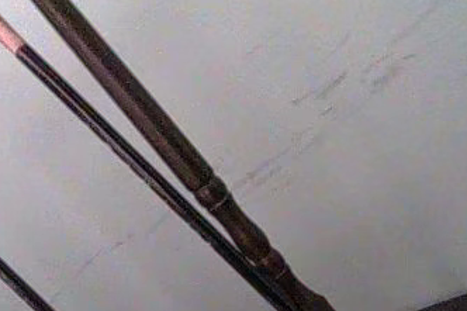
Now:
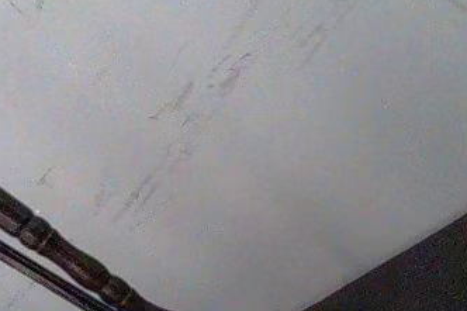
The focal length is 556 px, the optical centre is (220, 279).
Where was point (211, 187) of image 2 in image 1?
[331, 181]
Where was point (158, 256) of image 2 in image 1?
hidden
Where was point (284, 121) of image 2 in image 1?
[428, 129]
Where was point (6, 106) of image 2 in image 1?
[147, 64]
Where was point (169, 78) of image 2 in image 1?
[322, 65]
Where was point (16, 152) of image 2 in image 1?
hidden
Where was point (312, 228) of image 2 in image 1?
[423, 240]
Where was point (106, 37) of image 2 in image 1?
[270, 14]
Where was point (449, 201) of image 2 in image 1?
out of view
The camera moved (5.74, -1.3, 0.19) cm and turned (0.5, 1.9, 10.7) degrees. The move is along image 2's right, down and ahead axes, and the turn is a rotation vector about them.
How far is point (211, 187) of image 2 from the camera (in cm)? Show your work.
Match in image 1: (331, 181)
Lens distortion: small
Without the rotation = (331, 181) rotated by (-0.5, -1.9, -10.7) degrees = (292, 169)
Shift in x = 292 − 211 = 81 px
Pixels from centre = 292 − 220 = 72 px
Depth = (focal length × move right − pixels from centre × move ahead) / shift = (556 × 5.74 − 72 × 0.19) / 81 = (3191.44 − 13.68) / 81 = 3177.76 / 81 = 39.2 cm
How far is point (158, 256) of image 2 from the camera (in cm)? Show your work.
Match in image 1: hidden, so can't triangulate
Depth by eye ≈ 44.9 cm
